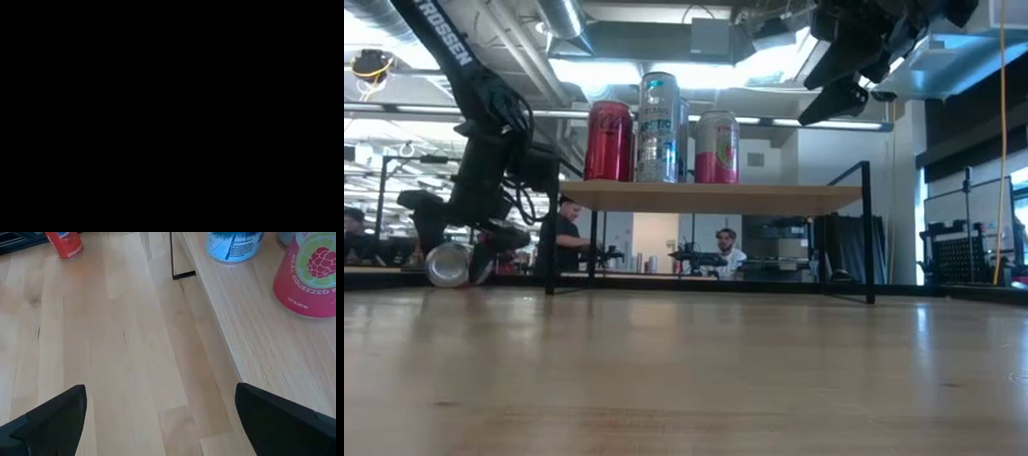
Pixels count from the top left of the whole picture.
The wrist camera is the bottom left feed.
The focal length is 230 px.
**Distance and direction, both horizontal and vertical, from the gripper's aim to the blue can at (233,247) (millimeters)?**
Right by 83mm and up by 80mm

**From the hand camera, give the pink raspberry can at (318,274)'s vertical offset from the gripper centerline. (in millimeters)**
Up by 55mm

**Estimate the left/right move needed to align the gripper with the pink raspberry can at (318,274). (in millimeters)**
Right by 116mm

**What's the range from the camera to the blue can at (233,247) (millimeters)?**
224mm

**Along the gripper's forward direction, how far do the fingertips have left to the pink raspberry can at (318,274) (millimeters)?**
76mm

